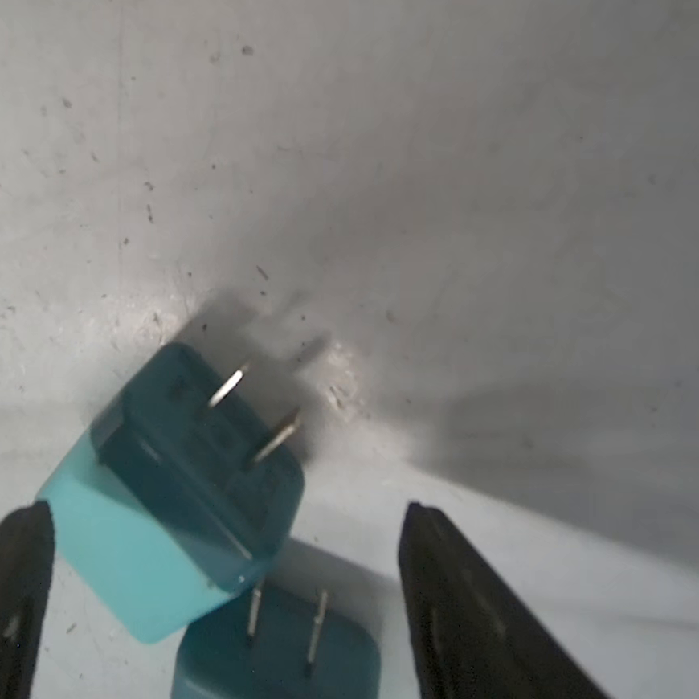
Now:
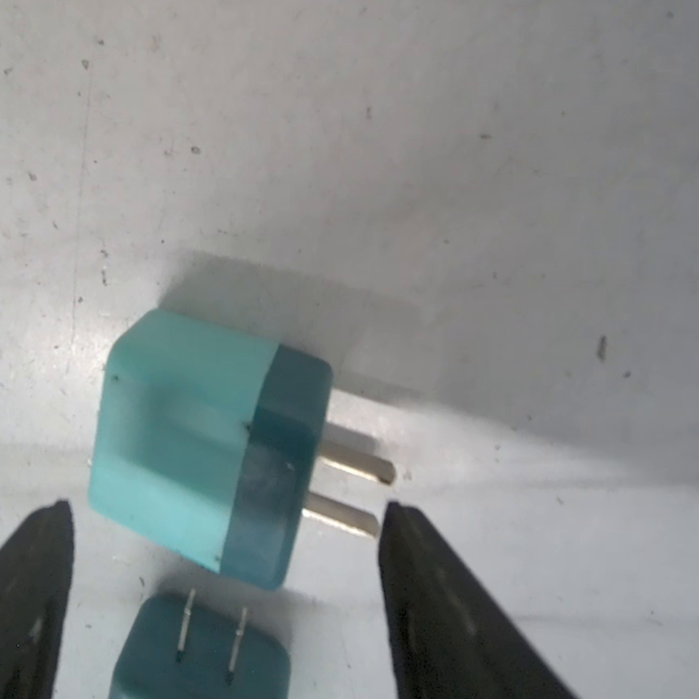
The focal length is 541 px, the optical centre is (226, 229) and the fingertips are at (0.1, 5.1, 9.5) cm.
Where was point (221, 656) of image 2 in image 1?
[298, 644]
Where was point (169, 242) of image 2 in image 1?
[221, 166]
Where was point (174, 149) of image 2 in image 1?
[222, 52]
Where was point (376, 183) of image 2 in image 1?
[482, 68]
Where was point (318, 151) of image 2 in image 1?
[401, 34]
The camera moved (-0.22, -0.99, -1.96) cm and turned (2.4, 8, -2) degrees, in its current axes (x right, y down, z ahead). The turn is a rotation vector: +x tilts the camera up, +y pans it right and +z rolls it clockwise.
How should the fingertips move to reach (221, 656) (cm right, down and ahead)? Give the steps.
In image 1: (298, 644)
Lens distortion: small, but non-square pixels can throw off triangulation
Depth by eye ≈ 13.3 cm
Right of the camera ≈ -0.1 cm
Down from the camera ≈ 9.8 cm
Offset = (right, down, depth) - fingertips = (-0.1, 9.8, 13.3) - (0.1, 5.1, 9.5) = (-0.2, 4.7, 3.8) cm
If I closed now, would that point be between the fingertips? no
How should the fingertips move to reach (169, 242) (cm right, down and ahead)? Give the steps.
In image 1: (221, 166)
Lens distortion: small, but non-square pixels can throw off triangulation
Depth by eye ≈ 12.5 cm
Right of the camera = (x - centre x) * depth / focal length = (169 - 226) * 12.5 / 541 = -1.3 cm
Down from the camera = (y - centre y) * depth / focal length = (242 - 229) * 12.5 / 541 = 0.3 cm
Offset = (right, down, depth) - fingertips = (-1.3, 0.3, 12.5) - (0.1, 5.1, 9.5) = (-1.4, -4.8, 3.0) cm
If I closed now, would that point be between the fingertips? no
